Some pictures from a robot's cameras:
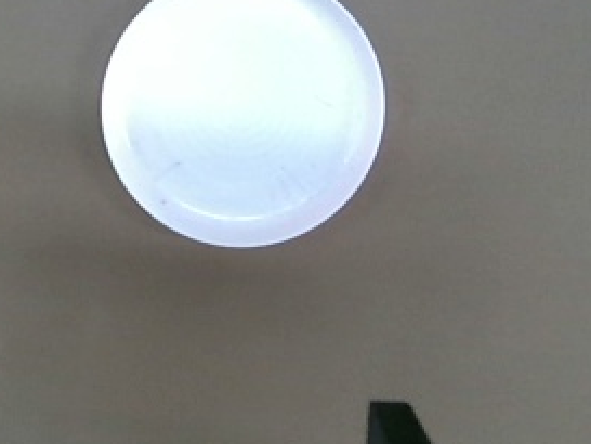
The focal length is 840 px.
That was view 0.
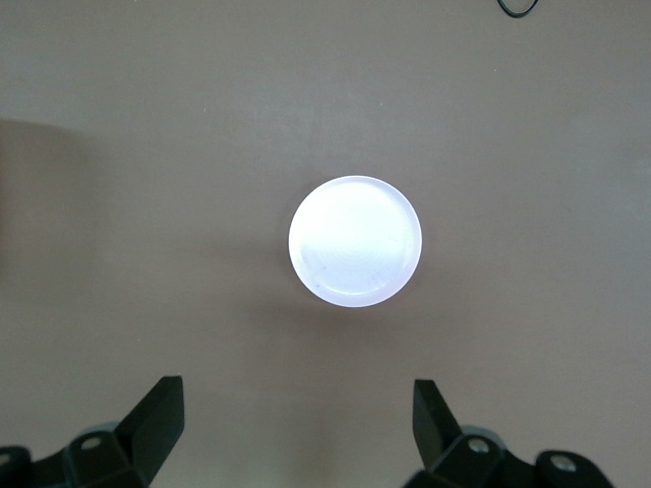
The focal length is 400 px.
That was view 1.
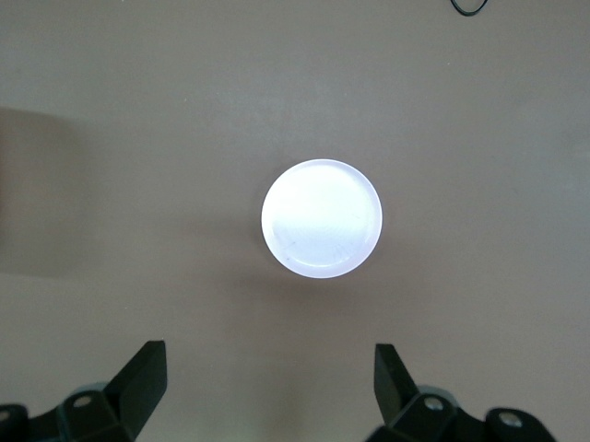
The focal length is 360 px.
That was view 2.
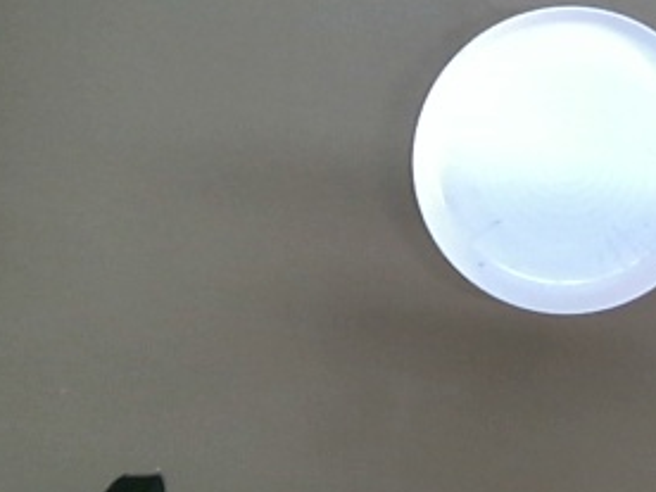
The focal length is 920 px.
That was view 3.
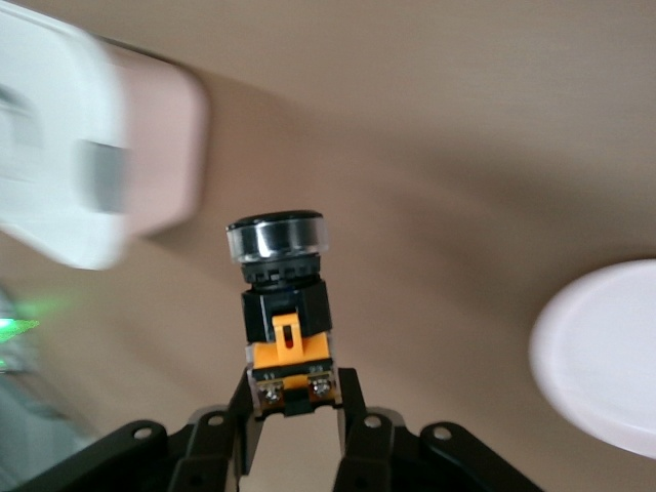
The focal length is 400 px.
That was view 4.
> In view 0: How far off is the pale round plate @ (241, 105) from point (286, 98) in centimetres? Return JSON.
{"answer_cm": 3.0}
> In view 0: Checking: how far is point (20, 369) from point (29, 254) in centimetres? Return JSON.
{"answer_cm": 8.5}
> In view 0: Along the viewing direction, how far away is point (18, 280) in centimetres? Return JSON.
{"answer_cm": 56.9}
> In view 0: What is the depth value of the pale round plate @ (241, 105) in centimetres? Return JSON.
{"answer_cm": 54.8}
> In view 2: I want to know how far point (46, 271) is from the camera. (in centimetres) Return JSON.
{"answer_cm": 57.2}
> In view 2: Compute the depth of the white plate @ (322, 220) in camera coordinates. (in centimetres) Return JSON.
{"answer_cm": 55.5}
